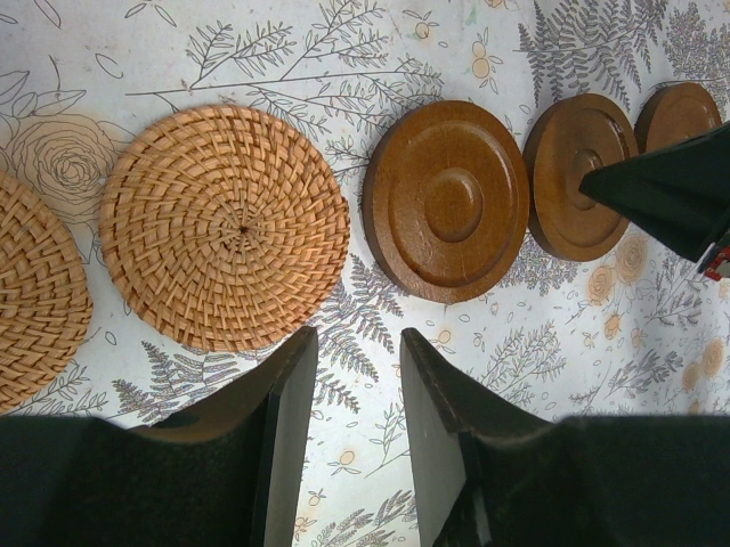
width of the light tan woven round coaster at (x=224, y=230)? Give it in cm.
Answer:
10.5 cm
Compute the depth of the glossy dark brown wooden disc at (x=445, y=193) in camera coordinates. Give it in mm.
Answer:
243 mm
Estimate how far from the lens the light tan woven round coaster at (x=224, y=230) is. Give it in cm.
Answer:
19.1 cm
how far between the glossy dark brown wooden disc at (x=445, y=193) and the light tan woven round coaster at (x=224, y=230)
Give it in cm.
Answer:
12.0 cm
